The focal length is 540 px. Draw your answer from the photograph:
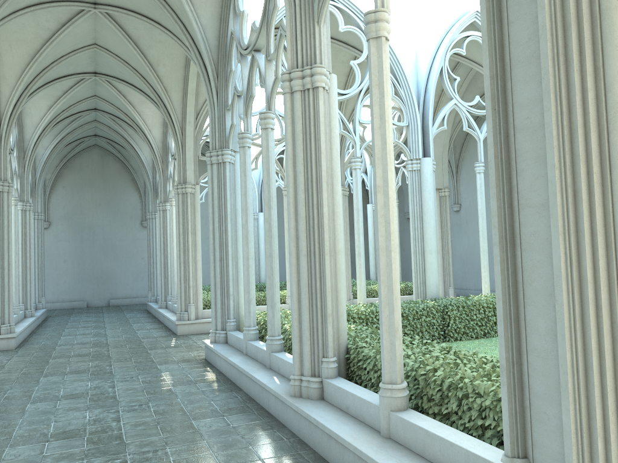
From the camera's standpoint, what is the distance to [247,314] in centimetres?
886

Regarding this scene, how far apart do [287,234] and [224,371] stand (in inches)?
284

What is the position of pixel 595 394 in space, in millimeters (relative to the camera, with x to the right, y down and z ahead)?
(1305, 742, 2433)

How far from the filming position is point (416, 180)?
1211 centimetres

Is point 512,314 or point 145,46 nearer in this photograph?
point 512,314

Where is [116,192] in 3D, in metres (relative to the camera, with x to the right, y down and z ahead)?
(-9.42, -1.90, 26.15)

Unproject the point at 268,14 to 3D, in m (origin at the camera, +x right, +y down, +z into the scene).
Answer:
(-0.58, -3.16, 7.79)

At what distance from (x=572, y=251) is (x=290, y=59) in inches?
179

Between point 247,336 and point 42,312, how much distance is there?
13.4 meters

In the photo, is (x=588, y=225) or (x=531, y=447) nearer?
(x=588, y=225)

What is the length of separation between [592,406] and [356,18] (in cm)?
1080

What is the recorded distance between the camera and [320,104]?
600cm

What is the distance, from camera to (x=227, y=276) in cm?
1019

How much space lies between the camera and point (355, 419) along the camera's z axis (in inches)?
200

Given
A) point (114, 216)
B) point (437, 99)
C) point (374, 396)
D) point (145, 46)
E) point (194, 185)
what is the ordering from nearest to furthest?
point (374, 396) < point (145, 46) < point (194, 185) < point (437, 99) < point (114, 216)

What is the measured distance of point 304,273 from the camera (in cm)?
602

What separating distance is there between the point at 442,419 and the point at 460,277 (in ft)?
65.4

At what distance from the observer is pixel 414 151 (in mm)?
12095

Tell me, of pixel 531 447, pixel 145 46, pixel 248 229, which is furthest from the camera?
pixel 145 46

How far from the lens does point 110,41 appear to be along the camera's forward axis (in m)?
13.7

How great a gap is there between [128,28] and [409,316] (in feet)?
30.8

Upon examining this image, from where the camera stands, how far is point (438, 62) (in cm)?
1240

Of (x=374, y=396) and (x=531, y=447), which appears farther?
(x=374, y=396)
